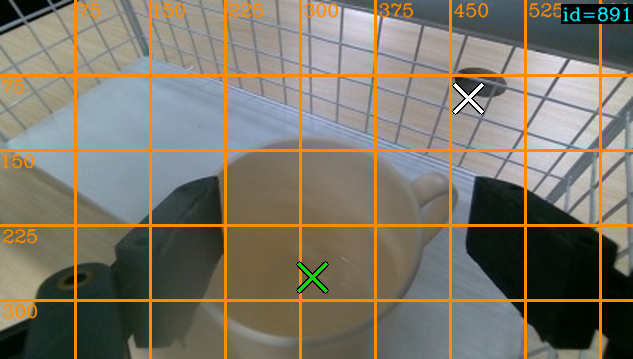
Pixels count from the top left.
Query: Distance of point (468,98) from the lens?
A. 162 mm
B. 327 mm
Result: B
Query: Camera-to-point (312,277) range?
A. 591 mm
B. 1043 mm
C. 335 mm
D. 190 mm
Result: D
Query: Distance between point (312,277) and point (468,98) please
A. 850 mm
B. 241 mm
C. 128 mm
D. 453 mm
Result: B
